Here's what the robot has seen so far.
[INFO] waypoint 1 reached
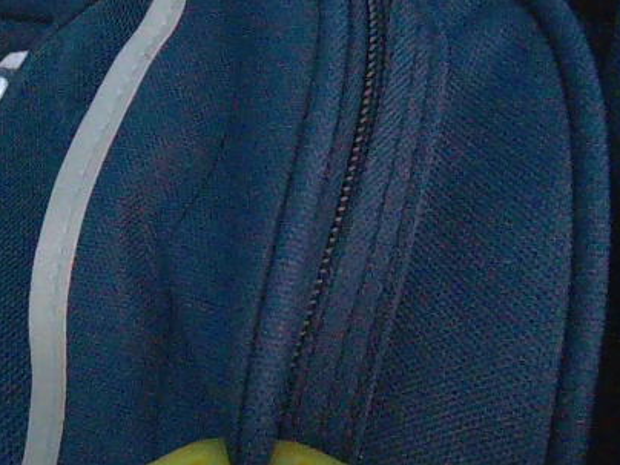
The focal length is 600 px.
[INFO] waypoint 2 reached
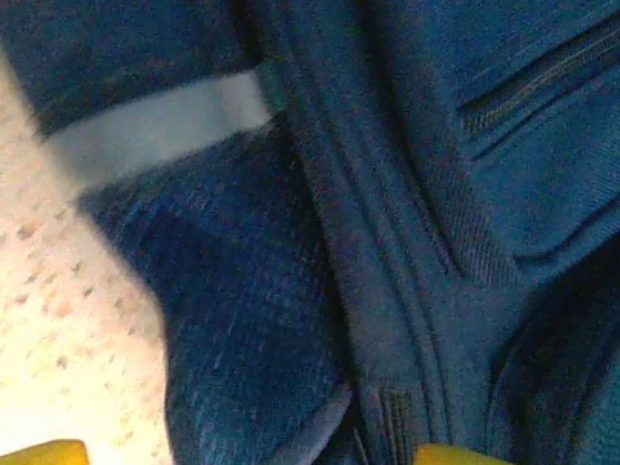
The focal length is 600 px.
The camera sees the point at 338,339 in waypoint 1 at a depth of 3.6 inches.
